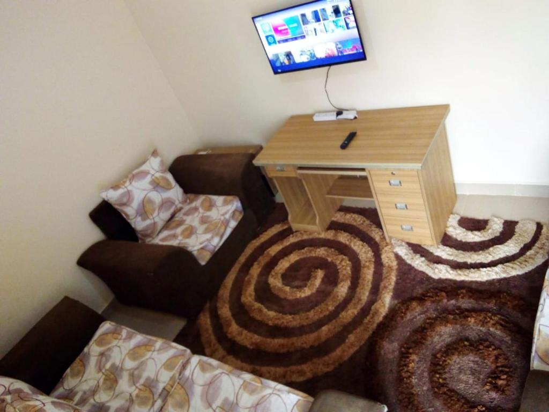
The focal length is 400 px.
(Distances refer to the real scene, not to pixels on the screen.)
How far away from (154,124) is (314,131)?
142 cm

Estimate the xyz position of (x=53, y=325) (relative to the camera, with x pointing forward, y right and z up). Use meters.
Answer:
(2.24, -1.25, -0.68)

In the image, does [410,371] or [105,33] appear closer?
[410,371]

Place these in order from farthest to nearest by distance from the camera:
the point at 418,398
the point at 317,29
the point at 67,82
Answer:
the point at 67,82 > the point at 317,29 > the point at 418,398

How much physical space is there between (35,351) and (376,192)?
207 cm

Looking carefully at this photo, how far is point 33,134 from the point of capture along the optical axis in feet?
8.13

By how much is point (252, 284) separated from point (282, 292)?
0.83 feet

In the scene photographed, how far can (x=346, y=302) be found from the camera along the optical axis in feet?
7.60

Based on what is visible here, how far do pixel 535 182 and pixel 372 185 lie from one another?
996 millimetres

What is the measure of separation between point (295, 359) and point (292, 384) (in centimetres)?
14

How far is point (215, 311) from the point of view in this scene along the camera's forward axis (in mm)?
2619

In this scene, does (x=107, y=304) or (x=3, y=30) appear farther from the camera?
(x=107, y=304)

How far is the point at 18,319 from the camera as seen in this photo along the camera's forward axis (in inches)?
97.3

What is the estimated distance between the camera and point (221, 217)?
9.16 ft

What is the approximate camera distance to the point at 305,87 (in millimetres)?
2727

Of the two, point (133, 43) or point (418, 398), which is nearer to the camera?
point (418, 398)

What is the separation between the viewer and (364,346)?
80.9 inches

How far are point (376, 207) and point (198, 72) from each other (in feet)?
5.74

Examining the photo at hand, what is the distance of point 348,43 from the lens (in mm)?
2229

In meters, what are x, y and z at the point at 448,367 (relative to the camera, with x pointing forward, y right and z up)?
(1.81, 0.80, -0.74)

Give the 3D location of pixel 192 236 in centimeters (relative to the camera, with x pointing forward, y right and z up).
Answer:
(272, -57, -21)

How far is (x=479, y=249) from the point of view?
2.26 metres

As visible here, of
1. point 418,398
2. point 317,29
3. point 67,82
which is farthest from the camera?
point 67,82
